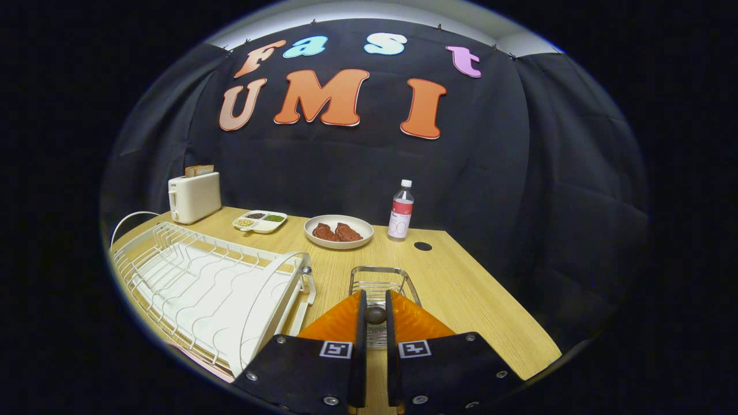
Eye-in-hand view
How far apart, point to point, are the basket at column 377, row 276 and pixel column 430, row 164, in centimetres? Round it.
50
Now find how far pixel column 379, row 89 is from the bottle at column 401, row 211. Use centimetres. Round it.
53
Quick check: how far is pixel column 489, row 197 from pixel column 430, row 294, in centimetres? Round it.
58
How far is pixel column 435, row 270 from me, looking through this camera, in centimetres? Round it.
39
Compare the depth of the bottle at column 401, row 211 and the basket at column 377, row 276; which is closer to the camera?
basket
